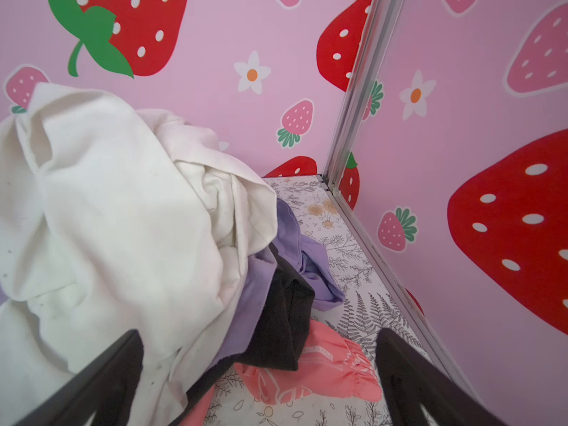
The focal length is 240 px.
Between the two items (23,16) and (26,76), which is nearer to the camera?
(23,16)

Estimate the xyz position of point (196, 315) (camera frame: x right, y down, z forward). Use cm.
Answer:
(-5.7, 6.2, 14.9)

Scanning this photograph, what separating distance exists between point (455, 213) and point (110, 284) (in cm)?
38.0

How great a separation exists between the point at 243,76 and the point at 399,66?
0.823 ft

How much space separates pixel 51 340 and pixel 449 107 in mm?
445

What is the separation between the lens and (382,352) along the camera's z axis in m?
0.096

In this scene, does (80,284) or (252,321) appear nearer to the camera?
(80,284)

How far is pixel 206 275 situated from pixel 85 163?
0.112m

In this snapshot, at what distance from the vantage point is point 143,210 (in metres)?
0.162

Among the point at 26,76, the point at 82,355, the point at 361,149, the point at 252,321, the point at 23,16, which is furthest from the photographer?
the point at 361,149

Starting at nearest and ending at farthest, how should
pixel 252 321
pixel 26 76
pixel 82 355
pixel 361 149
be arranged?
1. pixel 82 355
2. pixel 252 321
3. pixel 26 76
4. pixel 361 149

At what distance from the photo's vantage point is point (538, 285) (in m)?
0.260

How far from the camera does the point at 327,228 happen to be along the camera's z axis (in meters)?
0.433

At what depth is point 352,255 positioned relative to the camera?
0.400m

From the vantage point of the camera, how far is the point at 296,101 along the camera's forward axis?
460 millimetres

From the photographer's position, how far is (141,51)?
34.0 centimetres

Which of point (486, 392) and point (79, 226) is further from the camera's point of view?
point (486, 392)

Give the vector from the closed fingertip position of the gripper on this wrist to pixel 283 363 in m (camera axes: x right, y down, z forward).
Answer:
(0.010, 0.069, 0.108)

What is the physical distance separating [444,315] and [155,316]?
0.375 meters

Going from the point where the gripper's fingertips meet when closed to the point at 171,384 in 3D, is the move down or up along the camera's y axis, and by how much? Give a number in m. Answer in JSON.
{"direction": "down", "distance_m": 0.056}

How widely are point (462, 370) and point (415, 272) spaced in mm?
124

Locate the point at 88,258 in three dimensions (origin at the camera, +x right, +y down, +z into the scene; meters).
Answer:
(-0.128, 0.028, 0.143)

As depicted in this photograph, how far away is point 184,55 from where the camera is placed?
14.16 inches

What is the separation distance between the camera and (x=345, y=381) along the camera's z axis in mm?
214

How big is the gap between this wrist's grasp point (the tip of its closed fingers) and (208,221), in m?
0.096

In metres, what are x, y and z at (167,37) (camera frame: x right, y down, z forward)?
(-0.178, -0.250, 0.339)

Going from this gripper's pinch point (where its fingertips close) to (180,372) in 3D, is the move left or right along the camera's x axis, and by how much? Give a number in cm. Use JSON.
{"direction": "left", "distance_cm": 5.8}
